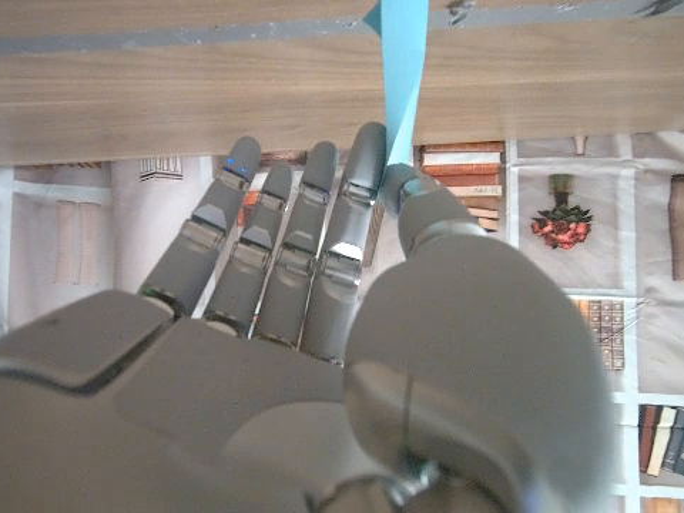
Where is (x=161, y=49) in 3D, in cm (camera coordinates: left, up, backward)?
(15.0, 15.9, -25.5)

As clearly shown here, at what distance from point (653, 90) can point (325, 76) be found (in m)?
0.405

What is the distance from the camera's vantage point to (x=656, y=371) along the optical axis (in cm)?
55.8

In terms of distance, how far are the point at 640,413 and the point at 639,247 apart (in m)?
0.249

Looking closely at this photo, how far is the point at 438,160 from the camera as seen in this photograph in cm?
54.5

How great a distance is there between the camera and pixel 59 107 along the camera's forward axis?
314 millimetres

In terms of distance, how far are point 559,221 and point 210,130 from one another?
21.84 inches

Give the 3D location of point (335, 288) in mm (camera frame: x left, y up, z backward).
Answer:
(3, -12, -123)

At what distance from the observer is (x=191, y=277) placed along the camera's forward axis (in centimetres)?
10.0

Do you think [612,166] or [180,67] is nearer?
[180,67]

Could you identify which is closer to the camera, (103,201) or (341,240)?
(341,240)

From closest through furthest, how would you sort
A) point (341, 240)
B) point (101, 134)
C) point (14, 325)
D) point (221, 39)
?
point (341, 240) → point (221, 39) → point (101, 134) → point (14, 325)

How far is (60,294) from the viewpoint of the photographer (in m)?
0.481

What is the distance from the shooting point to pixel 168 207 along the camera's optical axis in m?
0.496

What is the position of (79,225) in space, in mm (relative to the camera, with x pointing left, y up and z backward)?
(439, 47, -491)

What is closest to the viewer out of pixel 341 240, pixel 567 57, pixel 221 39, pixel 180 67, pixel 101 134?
pixel 341 240

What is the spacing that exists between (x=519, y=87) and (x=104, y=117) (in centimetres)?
47.2

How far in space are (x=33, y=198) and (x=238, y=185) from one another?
1.897 ft

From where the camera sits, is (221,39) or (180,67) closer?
(221,39)

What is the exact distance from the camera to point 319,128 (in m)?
0.436

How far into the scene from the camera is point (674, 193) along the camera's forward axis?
571mm

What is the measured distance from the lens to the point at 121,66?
268 millimetres

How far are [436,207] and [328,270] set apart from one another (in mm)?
48
